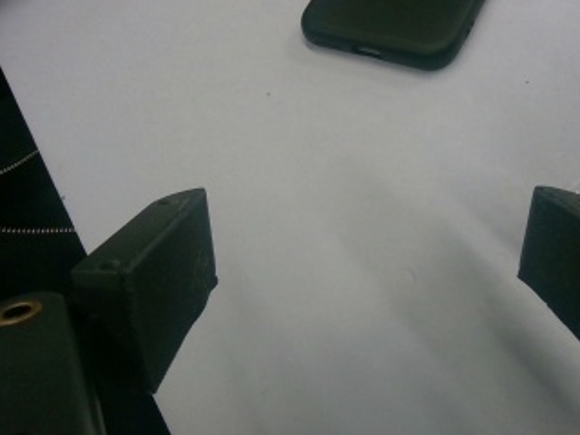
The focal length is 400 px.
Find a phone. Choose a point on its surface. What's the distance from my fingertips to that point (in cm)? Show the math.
Where the fingertips would meet: pixel (371, 240), depth ≈ 11.2 cm
Phone: pixel (408, 31), depth ≈ 16.5 cm
Ahead = object depth - fingertip depth = 16.5 - 11.2 = 5.3 cm
Right of the fingertips ≈ 2.0 cm
Down from the fingertips ≈ -8.4 cm
Straight-line distance = √(ahead² + right² + down²) = √(5.3² + 2.0² + (-8.4)²) = 10.1 cm
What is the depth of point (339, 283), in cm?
14.3
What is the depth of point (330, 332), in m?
0.14
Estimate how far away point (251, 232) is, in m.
0.16
